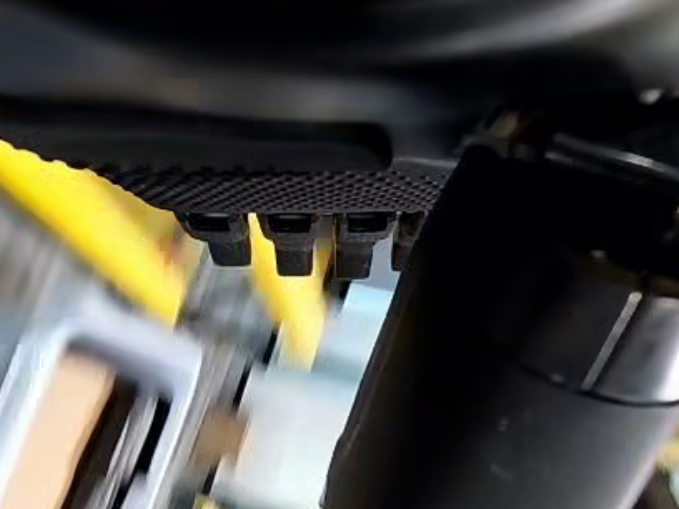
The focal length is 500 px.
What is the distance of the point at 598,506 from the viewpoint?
5.7 cm

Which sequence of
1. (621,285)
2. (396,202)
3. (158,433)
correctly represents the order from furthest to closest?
(158,433)
(396,202)
(621,285)

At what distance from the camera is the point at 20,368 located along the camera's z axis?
1.361 ft

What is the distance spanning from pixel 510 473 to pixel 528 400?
10 millimetres

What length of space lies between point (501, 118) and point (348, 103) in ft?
0.053

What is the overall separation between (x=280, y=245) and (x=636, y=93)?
111 mm

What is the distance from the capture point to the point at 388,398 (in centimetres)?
6.3

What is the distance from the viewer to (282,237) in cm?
14.3

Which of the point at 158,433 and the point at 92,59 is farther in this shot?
the point at 158,433

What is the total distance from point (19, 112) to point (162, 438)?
2.529 feet

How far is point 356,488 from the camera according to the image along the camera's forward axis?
0.068 meters

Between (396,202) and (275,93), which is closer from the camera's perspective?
(275,93)

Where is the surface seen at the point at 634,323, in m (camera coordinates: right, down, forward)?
(0.028, 0.007, 0.048)

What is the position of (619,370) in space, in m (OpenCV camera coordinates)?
(0.028, 0.012, 0.051)

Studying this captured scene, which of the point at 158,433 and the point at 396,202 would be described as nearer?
the point at 396,202

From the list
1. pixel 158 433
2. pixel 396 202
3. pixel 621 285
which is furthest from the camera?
pixel 158 433

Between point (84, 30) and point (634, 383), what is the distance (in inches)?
2.48

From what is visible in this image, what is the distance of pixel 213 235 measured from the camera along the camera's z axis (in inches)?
5.28

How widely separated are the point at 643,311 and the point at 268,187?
58 millimetres

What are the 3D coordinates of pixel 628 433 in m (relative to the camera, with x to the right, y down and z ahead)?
(0.031, 0.019, 0.053)

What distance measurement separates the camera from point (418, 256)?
6.1 centimetres

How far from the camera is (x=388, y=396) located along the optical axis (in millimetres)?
63

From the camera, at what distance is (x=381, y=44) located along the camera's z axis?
4.8cm
